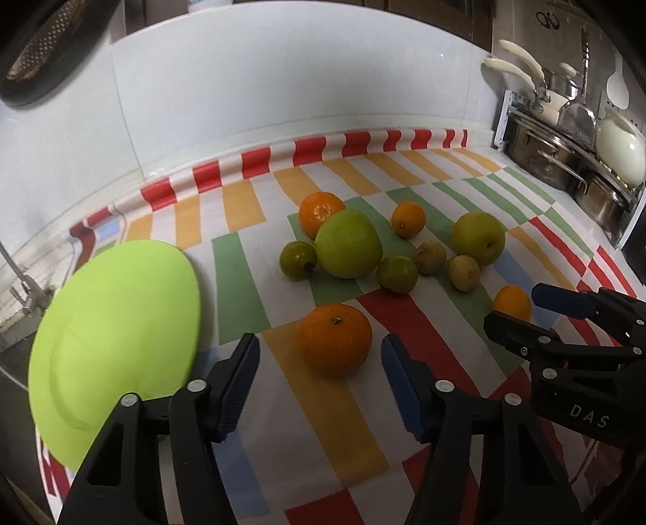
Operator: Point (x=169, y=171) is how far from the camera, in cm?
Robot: Around 25.9 centimetres
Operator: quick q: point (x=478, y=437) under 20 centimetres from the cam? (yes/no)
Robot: Yes
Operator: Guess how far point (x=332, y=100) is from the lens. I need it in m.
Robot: Around 0.291 metres
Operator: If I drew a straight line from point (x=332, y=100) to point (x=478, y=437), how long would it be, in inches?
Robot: Around 15.8 inches
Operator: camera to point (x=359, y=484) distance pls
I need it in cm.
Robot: Around 9.4 centimetres
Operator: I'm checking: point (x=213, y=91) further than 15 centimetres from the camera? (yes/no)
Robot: Yes
